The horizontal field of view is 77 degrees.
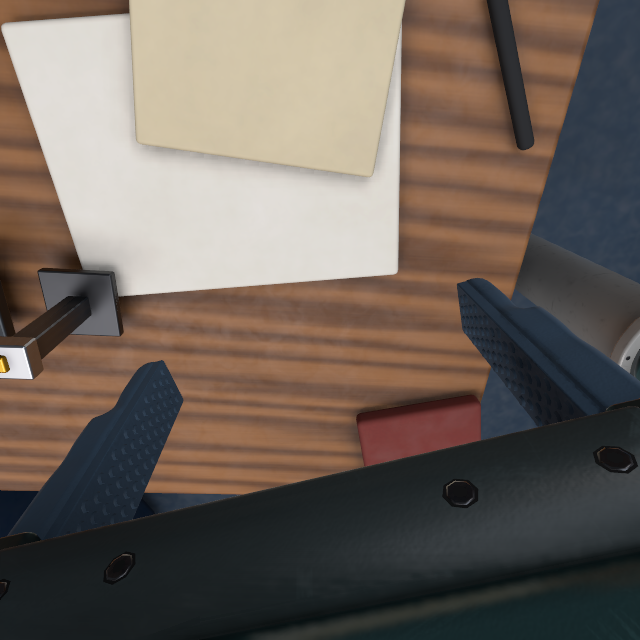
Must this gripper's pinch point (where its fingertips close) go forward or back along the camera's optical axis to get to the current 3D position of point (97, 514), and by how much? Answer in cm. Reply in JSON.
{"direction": "back", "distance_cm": 5.4}

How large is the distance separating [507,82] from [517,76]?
1.2 cm

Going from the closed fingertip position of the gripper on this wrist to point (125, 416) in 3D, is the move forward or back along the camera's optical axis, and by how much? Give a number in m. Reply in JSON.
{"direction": "back", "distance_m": 0.030}

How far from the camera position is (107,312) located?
58.8cm

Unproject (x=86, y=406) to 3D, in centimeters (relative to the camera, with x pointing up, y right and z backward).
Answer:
(-15.2, -40.9, -70.8)

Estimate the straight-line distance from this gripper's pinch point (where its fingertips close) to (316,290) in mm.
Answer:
482

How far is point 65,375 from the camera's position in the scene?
2.230ft

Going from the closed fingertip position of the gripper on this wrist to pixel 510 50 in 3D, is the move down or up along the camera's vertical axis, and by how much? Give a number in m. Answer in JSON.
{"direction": "up", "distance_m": 0.334}

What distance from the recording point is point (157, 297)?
0.626 meters

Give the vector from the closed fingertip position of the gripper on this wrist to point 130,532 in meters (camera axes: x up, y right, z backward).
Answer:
(-0.025, -0.028, 0.088)

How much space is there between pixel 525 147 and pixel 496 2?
0.554 ft

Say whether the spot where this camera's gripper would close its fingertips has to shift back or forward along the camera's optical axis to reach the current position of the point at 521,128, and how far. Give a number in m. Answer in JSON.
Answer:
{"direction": "forward", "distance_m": 0.372}

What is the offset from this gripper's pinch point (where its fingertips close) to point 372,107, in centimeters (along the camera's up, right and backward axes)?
(26.6, 6.6, -33.6)

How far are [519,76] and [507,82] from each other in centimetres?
1.4

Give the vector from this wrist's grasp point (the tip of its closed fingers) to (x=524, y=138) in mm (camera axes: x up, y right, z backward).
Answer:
(247, 271, -378)

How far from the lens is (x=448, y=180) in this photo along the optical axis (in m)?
0.568

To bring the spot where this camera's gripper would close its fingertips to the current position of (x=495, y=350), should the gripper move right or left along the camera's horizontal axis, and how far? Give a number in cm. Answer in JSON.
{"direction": "right", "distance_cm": 5.5}

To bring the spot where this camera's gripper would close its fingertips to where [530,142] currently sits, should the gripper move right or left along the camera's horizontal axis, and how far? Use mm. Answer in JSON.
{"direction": "right", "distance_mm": 280}

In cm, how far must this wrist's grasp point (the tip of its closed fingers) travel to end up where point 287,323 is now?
50.4

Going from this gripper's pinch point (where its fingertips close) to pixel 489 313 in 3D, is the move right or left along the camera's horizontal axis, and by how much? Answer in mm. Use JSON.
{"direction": "right", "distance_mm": 53}
